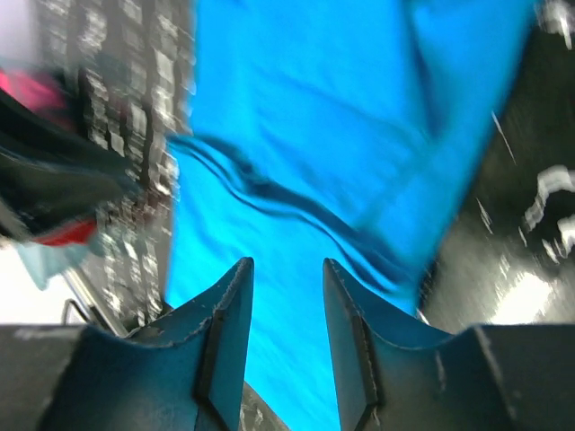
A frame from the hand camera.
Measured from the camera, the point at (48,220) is ten inches away.
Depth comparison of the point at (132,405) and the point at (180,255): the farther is the point at (180,255).
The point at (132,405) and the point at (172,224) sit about thirteen inches from each other.
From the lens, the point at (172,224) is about fifteen inches away.
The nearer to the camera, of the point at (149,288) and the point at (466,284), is the point at (466,284).
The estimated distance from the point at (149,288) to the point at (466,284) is sixteen inches.
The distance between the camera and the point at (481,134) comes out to six inches.
